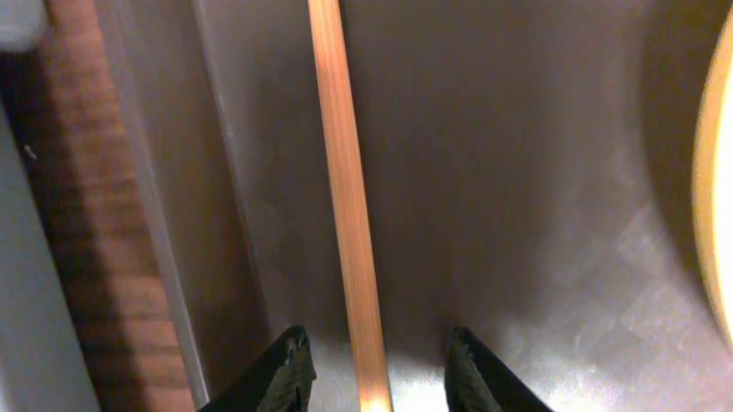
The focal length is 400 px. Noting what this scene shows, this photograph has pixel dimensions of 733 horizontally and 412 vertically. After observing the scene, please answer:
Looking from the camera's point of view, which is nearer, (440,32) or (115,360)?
(440,32)

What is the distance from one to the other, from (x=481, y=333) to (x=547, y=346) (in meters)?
0.015

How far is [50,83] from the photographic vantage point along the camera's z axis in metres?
0.098

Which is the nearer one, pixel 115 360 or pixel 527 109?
pixel 527 109

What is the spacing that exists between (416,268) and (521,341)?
0.030 m

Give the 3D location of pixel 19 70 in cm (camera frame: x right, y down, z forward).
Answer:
(-8.3, -3.3, 9.7)

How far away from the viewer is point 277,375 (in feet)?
0.248

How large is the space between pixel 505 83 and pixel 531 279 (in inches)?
1.72

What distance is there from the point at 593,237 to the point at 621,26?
44mm

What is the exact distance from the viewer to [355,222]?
0.295 feet

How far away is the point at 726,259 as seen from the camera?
0.249 ft

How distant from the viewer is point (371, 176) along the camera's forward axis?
0.093 m

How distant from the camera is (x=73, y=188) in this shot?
101 millimetres

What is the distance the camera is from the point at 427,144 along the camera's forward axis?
8.9 cm

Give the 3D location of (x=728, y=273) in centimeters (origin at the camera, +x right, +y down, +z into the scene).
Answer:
(7.0, 1.3, 7.6)

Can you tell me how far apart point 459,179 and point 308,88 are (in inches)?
1.57

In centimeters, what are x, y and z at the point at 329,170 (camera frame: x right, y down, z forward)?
(-0.9, -0.8, 9.4)

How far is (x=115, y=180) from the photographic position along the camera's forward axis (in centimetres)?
10.0

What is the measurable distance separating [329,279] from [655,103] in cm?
8.0

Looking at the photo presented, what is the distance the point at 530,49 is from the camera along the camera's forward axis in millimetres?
83
